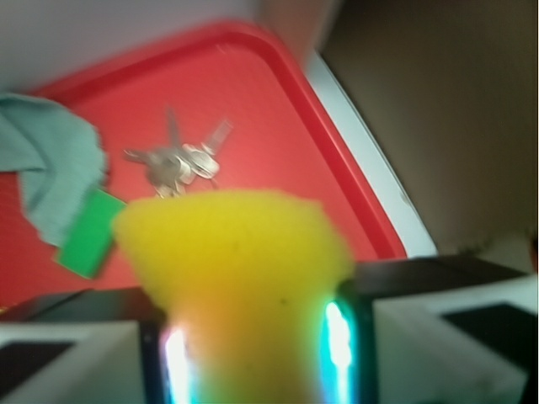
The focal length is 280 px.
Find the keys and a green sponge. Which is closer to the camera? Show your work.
Keys: at (175, 162), depth ≈ 23.2 cm
Green sponge: at (87, 244), depth ≈ 20.1 cm
Comparison: 20.1 < 23.2
Answer: green sponge
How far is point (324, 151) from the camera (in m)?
0.250
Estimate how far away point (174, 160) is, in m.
0.232
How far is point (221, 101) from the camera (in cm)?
25.2
